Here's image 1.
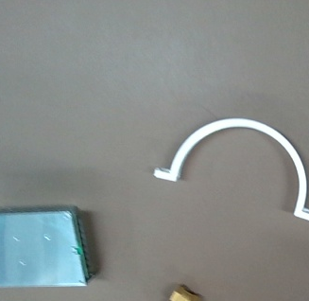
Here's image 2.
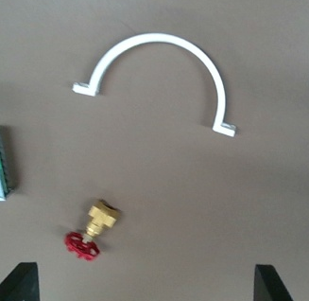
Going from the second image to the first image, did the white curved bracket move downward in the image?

yes

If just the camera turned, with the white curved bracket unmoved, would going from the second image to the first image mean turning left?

yes

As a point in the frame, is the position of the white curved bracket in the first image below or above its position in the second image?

below

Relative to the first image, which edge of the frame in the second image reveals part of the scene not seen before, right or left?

right

